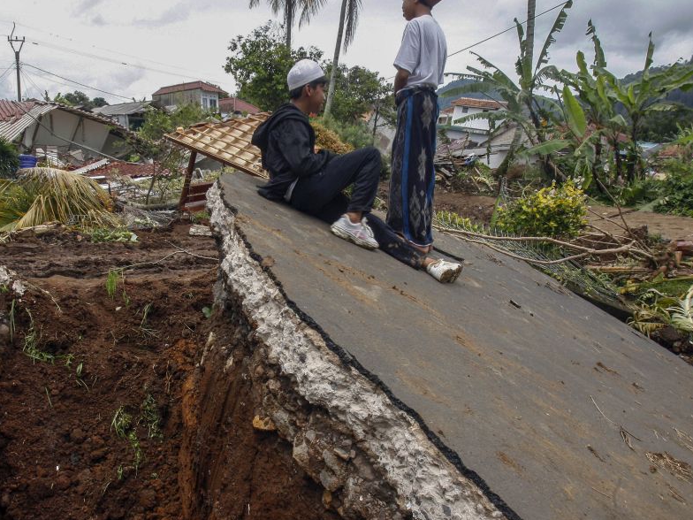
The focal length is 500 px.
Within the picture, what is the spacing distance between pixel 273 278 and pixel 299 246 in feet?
1.83

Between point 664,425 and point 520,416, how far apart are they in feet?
2.86

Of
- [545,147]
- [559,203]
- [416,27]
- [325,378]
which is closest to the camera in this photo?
[325,378]

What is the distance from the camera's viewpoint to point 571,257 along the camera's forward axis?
514 centimetres

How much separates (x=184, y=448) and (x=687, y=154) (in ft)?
52.2

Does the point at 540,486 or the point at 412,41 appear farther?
the point at 412,41

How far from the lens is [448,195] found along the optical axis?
47.6 ft

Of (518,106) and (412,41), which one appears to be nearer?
(412,41)

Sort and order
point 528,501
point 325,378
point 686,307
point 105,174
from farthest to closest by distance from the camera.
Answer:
point 105,174
point 686,307
point 325,378
point 528,501

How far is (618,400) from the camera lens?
2262 mm

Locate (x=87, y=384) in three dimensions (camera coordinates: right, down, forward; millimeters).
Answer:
(-1328, 637, 2393)

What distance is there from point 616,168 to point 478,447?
1132 cm

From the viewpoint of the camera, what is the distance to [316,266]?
2.30m

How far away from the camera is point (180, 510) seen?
2.09m

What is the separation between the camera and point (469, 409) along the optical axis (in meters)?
1.60

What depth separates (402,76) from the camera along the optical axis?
3.00 meters

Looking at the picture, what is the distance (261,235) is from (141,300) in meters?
1.03

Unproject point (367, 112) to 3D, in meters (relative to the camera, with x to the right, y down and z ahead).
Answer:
(1.02, -8.14, 27.90)

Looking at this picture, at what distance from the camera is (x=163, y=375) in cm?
254

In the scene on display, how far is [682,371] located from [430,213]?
5.71 ft

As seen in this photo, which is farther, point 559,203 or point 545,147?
point 545,147

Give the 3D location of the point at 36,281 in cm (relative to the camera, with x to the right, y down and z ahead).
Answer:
(-181, 13, 269)

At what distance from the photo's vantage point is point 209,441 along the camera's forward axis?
205cm
